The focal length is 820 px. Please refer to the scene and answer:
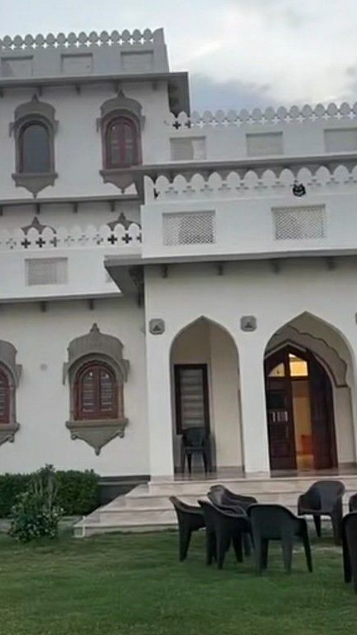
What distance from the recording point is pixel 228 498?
9.01 meters

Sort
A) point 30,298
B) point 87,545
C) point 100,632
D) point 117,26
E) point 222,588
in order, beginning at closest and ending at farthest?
point 100,632 < point 222,588 < point 87,545 < point 30,298 < point 117,26

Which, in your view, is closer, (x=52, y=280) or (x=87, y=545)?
(x=87, y=545)

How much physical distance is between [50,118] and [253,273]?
27.3ft

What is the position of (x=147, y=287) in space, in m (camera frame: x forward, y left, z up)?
(13.01, 0.50, 0.48)

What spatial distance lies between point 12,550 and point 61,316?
643 centimetres

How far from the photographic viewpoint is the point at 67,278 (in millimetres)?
15668

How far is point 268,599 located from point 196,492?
546 centimetres

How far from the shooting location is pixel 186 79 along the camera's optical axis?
19473 mm

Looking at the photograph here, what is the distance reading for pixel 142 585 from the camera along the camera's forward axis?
7.03m

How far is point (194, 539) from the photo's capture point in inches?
392

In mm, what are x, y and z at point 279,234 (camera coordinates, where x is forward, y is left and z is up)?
(13239, -1624, 1343)

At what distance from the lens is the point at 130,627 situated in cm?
550

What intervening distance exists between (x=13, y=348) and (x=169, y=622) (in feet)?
34.4

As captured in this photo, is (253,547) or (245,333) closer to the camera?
(253,547)

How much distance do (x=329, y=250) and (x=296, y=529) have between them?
615cm

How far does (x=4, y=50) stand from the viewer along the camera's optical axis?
19355mm

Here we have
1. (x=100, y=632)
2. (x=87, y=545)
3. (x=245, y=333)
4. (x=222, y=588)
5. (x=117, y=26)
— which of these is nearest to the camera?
(x=100, y=632)

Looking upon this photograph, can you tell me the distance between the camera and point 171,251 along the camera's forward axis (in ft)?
42.6

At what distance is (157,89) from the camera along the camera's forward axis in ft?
63.1

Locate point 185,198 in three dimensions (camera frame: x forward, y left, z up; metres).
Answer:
(13.43, -0.12, 1.95)

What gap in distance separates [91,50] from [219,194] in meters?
7.87
